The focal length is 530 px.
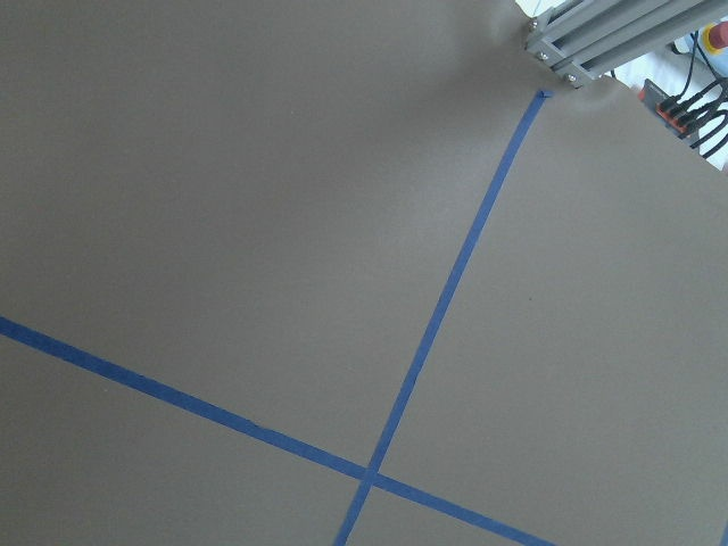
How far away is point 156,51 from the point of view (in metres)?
0.36

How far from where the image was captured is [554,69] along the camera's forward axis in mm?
454

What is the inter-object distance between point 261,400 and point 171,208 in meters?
0.15

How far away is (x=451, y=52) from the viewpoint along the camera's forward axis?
1.409 ft

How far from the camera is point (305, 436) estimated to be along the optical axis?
388 mm

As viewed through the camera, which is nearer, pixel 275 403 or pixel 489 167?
pixel 275 403

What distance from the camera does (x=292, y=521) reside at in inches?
15.14

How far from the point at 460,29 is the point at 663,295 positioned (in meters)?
0.31

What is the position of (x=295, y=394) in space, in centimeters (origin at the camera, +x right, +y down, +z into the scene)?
(-5.1, 8.6, 38.6)

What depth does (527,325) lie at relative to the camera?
1.487 feet

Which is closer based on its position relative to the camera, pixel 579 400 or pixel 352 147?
pixel 352 147

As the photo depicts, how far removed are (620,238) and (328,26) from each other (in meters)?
0.32

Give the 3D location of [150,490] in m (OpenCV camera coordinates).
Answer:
(-0.143, 0.143, 0.353)

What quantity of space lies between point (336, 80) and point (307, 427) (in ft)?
0.85

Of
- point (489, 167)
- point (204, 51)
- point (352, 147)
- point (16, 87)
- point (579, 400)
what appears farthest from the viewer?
point (579, 400)

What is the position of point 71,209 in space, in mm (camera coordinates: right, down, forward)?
(-188, -42, 338)

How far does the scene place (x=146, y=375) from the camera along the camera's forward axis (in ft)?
1.16

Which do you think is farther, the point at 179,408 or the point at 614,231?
the point at 614,231

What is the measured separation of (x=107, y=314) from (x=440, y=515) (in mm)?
294

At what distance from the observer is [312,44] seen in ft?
1.28

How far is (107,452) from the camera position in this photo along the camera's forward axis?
1.130 ft

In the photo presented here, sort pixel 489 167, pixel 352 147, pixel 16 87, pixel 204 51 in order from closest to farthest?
pixel 16 87 < pixel 204 51 < pixel 352 147 < pixel 489 167

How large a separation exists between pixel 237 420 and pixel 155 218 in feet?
0.49
